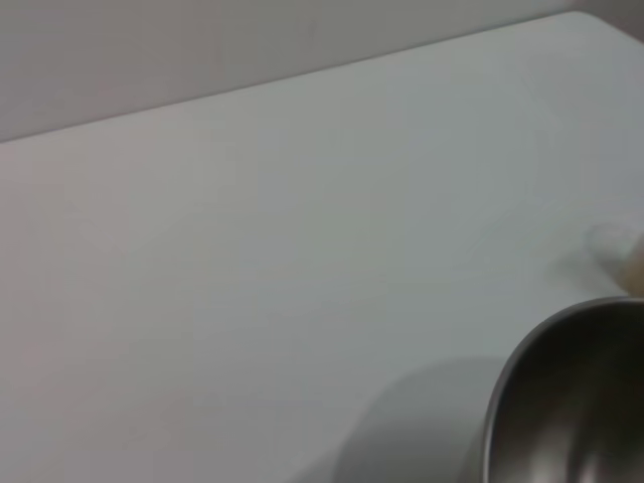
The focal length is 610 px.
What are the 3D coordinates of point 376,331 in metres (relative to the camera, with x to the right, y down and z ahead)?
(0.034, 0.049, 0.342)

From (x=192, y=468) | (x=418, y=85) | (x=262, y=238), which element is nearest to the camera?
(x=192, y=468)

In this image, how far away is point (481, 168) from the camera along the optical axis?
47.4cm

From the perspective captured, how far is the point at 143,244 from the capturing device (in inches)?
14.08

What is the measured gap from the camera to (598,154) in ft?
1.70

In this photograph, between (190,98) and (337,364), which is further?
(190,98)

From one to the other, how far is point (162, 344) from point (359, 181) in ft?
0.63

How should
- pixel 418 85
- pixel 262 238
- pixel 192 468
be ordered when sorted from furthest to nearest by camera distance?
1. pixel 418 85
2. pixel 262 238
3. pixel 192 468

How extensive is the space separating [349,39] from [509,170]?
17.8 cm

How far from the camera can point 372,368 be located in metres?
0.32

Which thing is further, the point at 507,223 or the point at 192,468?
the point at 507,223

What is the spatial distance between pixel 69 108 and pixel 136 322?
0.17m

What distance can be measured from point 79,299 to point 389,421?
17.1 centimetres

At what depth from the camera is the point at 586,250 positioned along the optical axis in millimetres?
425

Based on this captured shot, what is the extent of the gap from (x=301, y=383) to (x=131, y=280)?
110 millimetres

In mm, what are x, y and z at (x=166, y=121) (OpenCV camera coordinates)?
(-107, -89, 445)

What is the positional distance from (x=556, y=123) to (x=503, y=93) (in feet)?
0.18

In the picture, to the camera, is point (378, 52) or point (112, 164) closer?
point (112, 164)

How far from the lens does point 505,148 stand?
1.643 feet

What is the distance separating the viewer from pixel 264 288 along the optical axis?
0.35 meters

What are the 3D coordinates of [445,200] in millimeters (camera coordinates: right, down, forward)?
(93, -31, 437)

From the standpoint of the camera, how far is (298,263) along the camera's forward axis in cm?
36.8

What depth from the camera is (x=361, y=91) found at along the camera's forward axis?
20.63 inches
